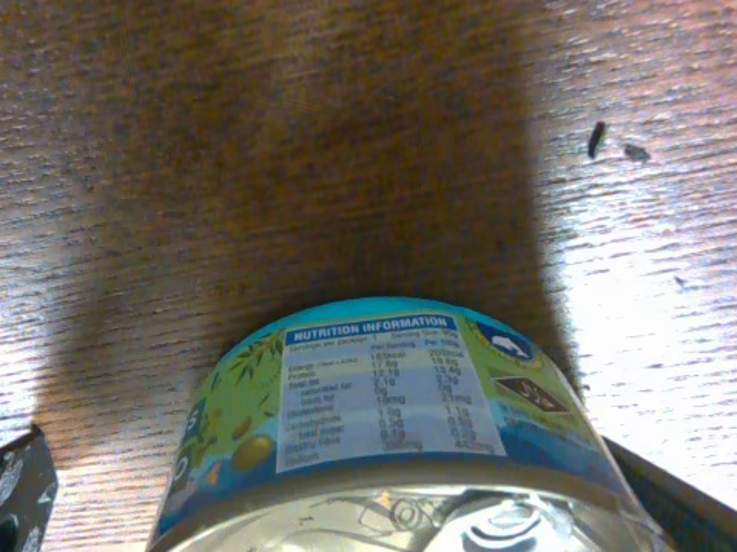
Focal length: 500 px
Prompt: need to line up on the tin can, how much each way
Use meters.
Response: right by 0.009 / up by 0.031

